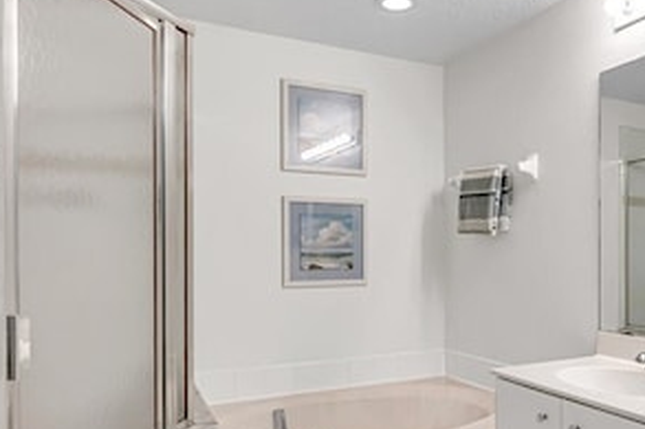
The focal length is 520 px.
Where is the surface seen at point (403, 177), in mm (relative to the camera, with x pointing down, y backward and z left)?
(-201, -2962, -490)

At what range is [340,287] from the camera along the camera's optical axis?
9.21 ft

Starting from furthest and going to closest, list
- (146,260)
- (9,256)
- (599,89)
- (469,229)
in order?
(469,229) > (599,89) > (146,260) > (9,256)

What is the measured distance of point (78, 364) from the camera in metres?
1.36

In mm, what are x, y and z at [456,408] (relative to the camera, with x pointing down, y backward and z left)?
(1009, -2558, -709)

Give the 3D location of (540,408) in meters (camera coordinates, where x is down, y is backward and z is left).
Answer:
(0.62, -1.54, -0.71)

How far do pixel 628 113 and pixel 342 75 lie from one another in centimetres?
148

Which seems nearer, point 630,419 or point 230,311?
point 630,419

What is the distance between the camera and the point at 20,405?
1188 millimetres

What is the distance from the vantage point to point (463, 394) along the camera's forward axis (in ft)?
8.54

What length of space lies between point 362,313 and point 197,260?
89 centimetres

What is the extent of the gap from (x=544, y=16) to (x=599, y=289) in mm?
1255

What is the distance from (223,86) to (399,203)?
1.08 metres

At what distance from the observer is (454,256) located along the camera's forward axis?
293 centimetres

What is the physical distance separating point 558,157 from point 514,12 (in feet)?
2.26

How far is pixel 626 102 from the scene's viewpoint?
6.19 feet

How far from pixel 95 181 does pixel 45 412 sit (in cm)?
57

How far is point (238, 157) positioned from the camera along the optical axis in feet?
8.80

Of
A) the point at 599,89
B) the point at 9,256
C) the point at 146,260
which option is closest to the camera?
the point at 9,256

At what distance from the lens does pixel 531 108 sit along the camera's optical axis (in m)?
2.37

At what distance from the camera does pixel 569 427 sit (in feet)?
4.66

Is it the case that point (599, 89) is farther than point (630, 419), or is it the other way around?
point (599, 89)

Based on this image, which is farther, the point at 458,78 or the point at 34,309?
the point at 458,78
